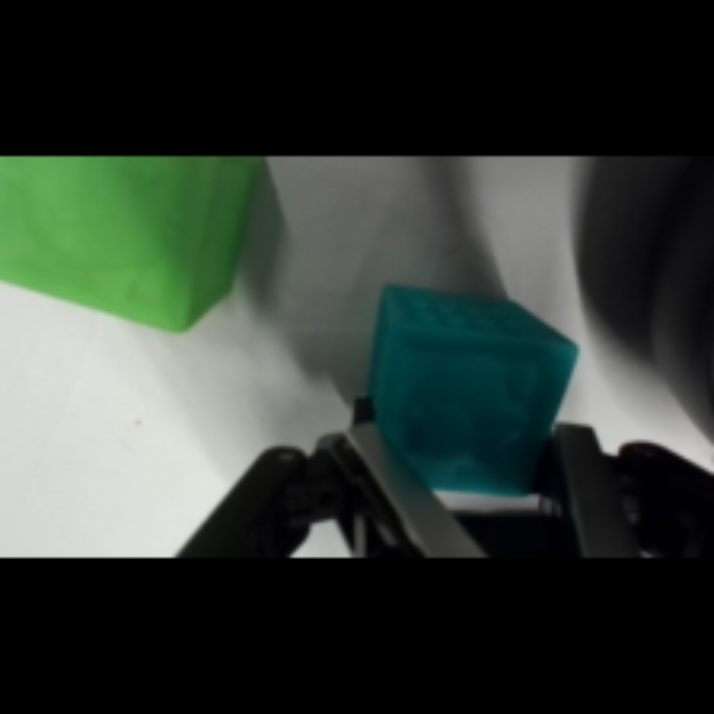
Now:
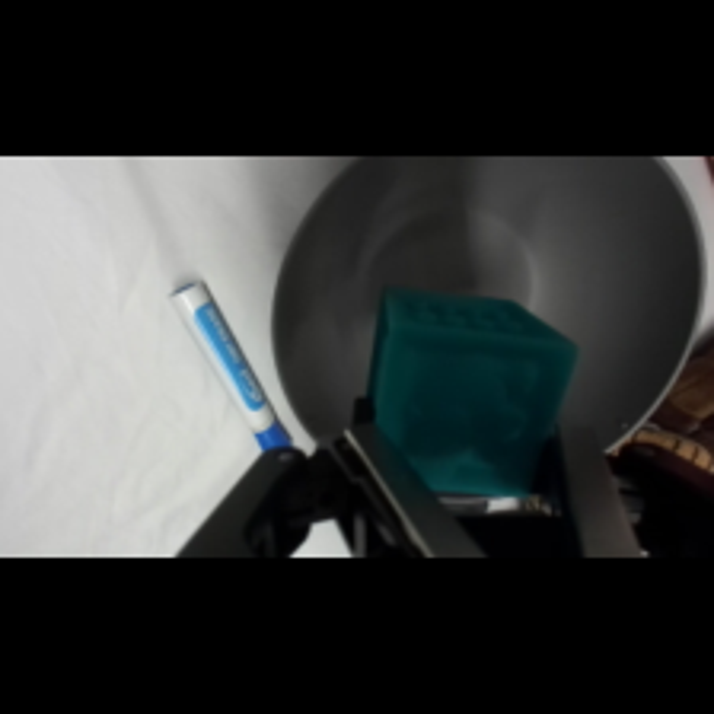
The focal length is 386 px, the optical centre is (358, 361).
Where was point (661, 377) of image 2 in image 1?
out of view
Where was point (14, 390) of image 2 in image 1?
out of view
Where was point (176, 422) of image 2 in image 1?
out of view
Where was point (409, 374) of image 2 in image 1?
moved
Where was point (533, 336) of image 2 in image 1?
on the gripper
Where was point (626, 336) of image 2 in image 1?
out of view
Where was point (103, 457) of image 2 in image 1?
out of view
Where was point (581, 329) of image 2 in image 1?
out of view
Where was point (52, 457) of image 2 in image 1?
out of view
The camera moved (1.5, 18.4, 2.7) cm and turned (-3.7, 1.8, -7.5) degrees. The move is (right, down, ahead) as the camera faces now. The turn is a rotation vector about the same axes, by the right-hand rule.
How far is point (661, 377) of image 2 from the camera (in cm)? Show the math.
Same point in image 1: out of view, so can't triangulate
Depth ≈ 17.2 cm
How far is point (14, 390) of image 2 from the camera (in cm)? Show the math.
Same point in image 1: out of view, so can't triangulate
Depth ≈ 24.0 cm
